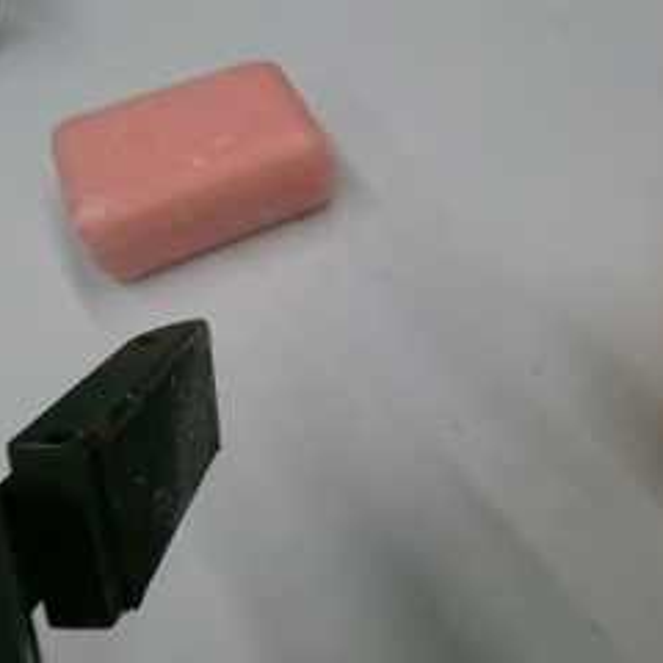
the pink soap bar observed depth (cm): 17.1
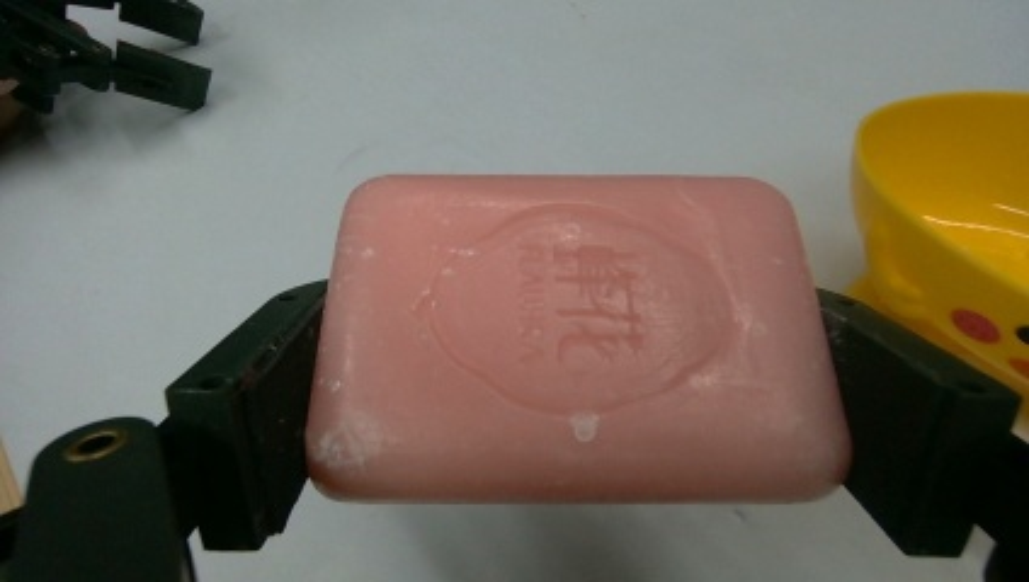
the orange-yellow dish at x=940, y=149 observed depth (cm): 14.7
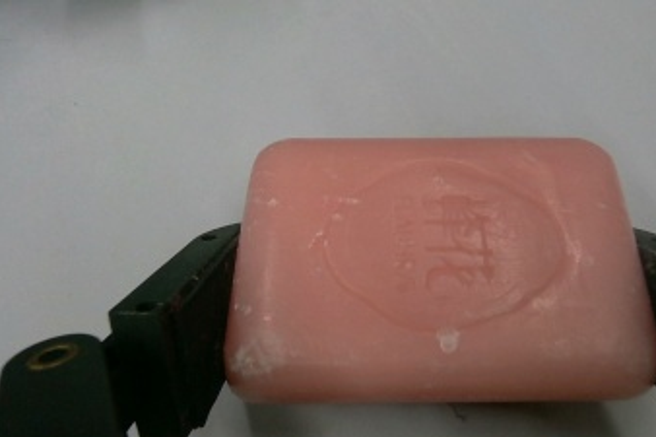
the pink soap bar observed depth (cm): 7.4
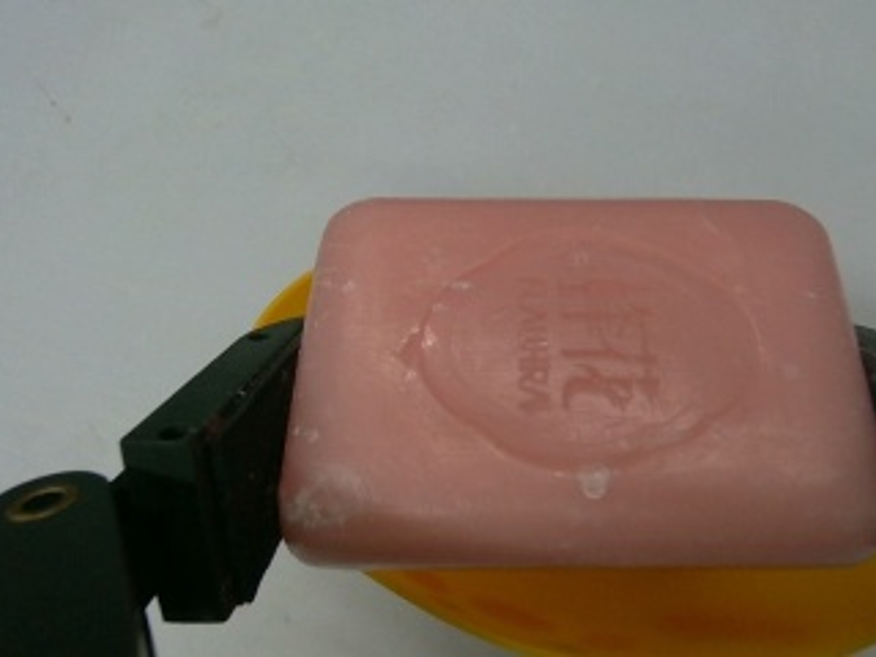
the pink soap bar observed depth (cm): 7.4
